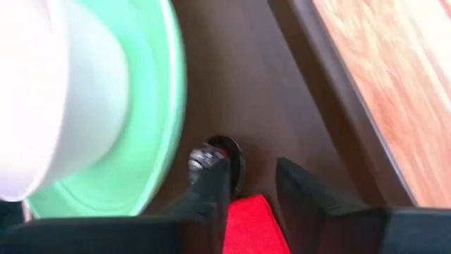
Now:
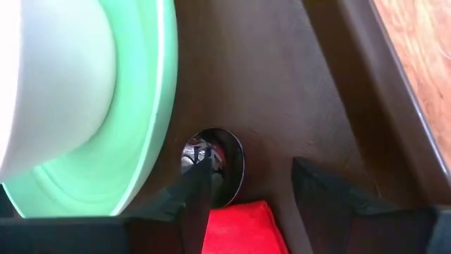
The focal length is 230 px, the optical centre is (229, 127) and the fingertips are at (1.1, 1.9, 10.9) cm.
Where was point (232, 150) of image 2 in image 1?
[233, 152]
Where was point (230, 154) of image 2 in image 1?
[232, 156]
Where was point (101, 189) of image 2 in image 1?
[116, 197]
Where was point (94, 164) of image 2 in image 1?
[108, 176]
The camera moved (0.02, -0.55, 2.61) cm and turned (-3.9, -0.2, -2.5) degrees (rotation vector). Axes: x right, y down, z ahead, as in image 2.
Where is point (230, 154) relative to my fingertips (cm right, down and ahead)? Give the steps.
In image 1: (232, 156)
Lens distortion: small
Corrected for the turn = (232, 156) rotated by (3.9, 0.2, 2.5) degrees = (232, 140)
Disparity in y = 140 - 154 = -14 px
Pixels from centre = 140 - 127 = 13 px
Depth = (focal length * move down - pixels from centre * move ahead) / disparity = (230 * (-0.55) - 13 * 2.61) / (-14) = (-126.5 - 33.93) / (-14) = -160.43 / (-14) = 11.5 cm
Right of the camera = (x - centre x) * depth / focal length = (230 - 229) * 11.5 / 230 = 0.1 cm
Down from the camera = (y - centre y) * depth / focal length = (154 - 127) * 11.5 / 230 = 1.4 cm
From the fingertips = (right, down, depth) - fingertips = (0.1, 1.4, 11.5) - (1.1, 1.9, 10.9) = (-1.0, -0.5, 0.6) cm
Is that point where the fingertips would close? maybe
